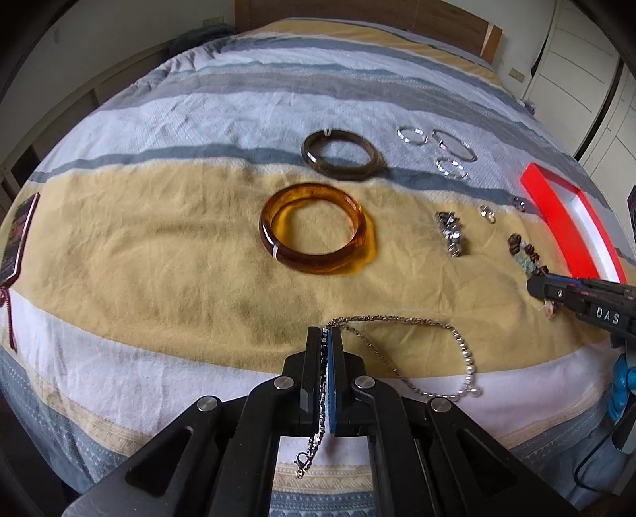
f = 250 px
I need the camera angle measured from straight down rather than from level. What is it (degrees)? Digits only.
32

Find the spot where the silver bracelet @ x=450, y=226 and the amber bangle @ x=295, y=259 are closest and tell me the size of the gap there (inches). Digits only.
3

